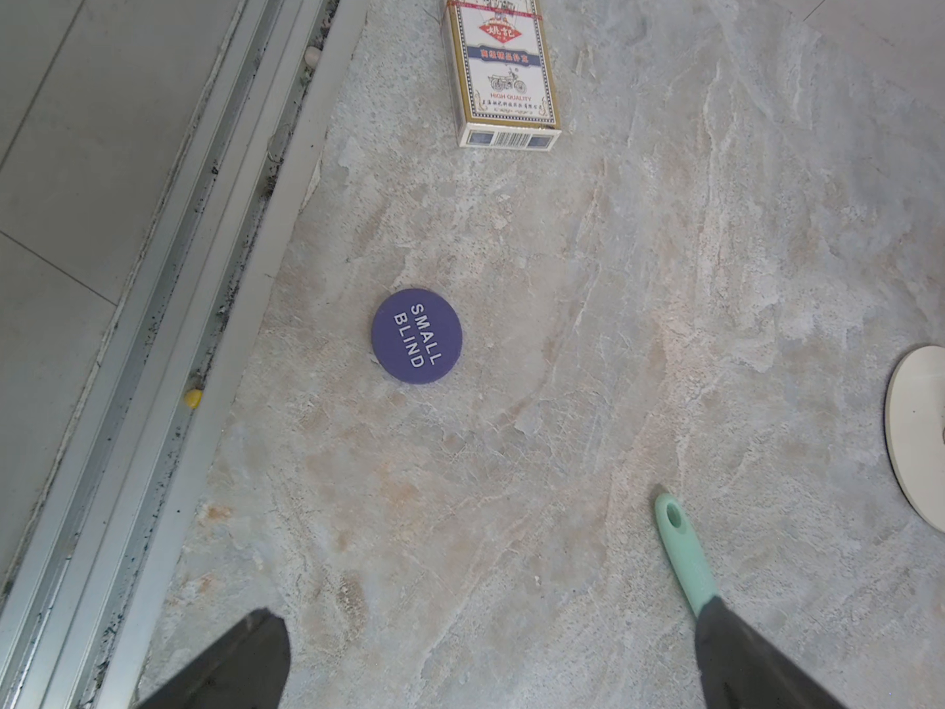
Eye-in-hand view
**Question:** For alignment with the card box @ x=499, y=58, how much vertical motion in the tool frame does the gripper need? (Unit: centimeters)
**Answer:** Moving 12.6cm up aligns it.

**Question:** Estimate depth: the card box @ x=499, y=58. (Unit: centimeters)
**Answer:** That's 25.3cm.

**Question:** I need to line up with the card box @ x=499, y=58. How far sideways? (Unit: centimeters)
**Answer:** 0.4cm right, more or less.

